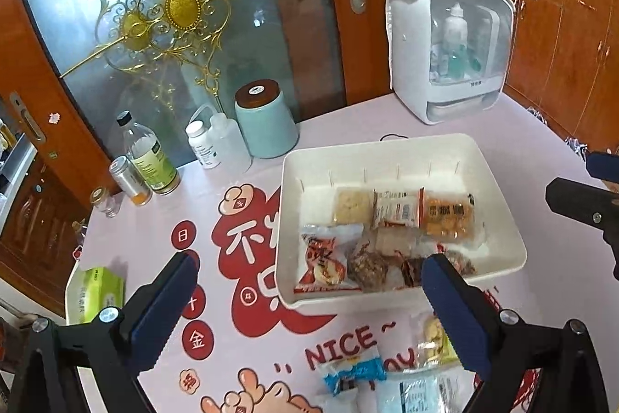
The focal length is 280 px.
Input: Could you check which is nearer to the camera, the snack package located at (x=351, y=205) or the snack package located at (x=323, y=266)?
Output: The snack package located at (x=323, y=266) is closer to the camera.
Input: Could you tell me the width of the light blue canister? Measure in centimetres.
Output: Probably around 9.8cm.
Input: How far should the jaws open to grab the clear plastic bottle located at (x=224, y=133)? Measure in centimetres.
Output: Somewhere near 5.7cm.
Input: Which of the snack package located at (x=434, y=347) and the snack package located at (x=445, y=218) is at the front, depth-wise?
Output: It's the snack package located at (x=434, y=347).
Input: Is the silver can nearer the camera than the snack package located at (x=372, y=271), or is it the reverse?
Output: The snack package is nearer.
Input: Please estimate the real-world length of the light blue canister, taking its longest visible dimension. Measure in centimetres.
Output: 15.8cm.
